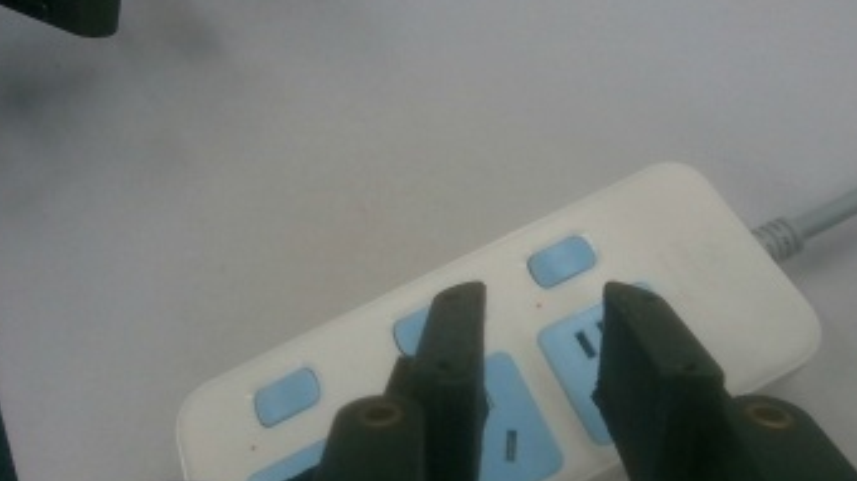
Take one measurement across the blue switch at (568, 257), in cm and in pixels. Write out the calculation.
True span: about 1.9 cm
Endpoints: (532, 276), (590, 246)
Apparent span = sqrt((590 - 532)^2 + (276 - 246)^2) = 65 px
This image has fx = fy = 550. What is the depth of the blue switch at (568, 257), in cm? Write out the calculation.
Depth = focal length * true span / apparent span = 550 * 1.9 / 65 = 16.1 cm
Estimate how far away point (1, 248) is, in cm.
21.9
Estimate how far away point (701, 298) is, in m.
0.15
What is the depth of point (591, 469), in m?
0.13
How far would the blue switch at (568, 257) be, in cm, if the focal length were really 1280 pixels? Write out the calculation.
Depth = focal length * true span / apparent span = 1280 * 1.9 / 65 = 37.4 cm
